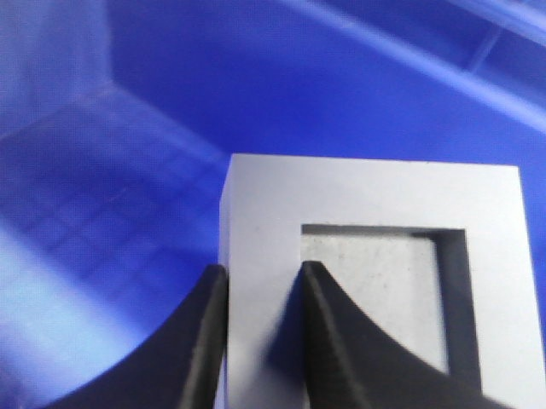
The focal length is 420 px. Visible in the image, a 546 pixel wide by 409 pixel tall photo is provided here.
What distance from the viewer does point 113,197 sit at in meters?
0.369

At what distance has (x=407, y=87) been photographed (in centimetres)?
28.4

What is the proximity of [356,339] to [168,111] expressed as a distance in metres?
0.383

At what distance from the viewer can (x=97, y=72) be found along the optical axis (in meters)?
0.429

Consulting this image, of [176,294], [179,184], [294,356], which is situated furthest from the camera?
[179,184]

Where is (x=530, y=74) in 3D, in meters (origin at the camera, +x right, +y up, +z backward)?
(0.247, 0.104, -0.391)

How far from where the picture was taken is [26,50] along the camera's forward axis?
35.1 cm

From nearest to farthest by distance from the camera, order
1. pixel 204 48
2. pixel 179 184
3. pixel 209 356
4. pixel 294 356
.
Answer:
1. pixel 209 356
2. pixel 294 356
3. pixel 204 48
4. pixel 179 184

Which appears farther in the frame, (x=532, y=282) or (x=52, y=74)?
(x=52, y=74)

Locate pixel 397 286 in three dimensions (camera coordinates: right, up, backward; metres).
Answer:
(0.042, -0.031, -0.132)

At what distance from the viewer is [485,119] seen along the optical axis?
0.269 m

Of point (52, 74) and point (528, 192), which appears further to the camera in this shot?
point (52, 74)

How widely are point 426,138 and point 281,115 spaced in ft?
0.384

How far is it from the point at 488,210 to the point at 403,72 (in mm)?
174

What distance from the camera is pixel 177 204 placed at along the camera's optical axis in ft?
1.233

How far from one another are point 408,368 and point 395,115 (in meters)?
0.254

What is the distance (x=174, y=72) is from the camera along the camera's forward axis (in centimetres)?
39.4

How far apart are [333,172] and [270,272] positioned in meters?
0.036

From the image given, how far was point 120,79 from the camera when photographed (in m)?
0.441

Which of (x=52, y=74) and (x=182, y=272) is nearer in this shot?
(x=182, y=272)

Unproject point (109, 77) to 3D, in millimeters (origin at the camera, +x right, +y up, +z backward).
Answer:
(-160, 116, -445)

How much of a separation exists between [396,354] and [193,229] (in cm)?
30.0

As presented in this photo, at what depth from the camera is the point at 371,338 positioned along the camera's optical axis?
79mm
